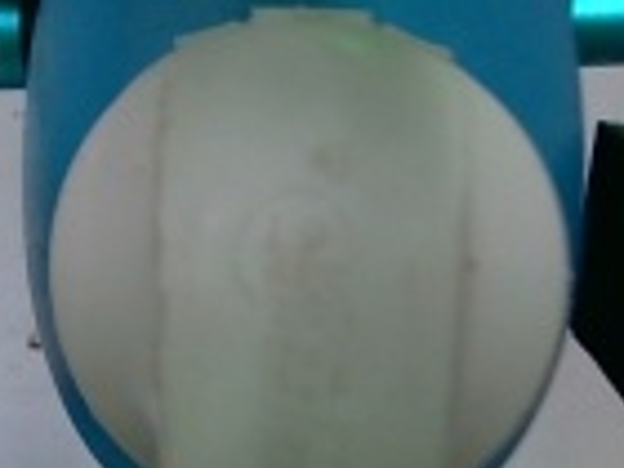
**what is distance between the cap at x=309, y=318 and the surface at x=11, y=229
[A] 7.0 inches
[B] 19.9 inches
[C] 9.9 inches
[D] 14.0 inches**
D

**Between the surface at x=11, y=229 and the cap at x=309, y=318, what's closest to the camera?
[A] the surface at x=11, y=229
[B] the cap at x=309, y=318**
B

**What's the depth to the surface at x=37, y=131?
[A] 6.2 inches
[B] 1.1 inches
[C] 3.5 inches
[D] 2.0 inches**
C

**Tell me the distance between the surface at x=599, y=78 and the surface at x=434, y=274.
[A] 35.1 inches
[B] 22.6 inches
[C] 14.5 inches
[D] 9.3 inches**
C

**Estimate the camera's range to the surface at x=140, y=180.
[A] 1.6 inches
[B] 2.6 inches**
B

